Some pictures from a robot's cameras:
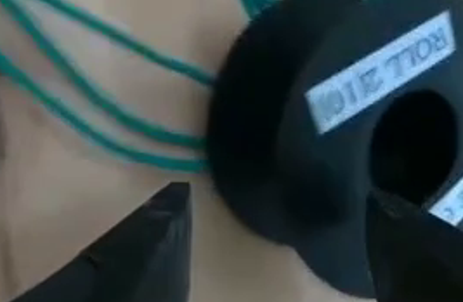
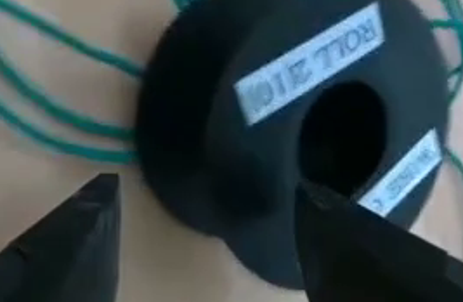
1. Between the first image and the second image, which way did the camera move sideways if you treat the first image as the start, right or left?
Right.
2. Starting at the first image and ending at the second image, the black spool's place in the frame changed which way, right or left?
Left.
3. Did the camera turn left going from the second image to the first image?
Yes.
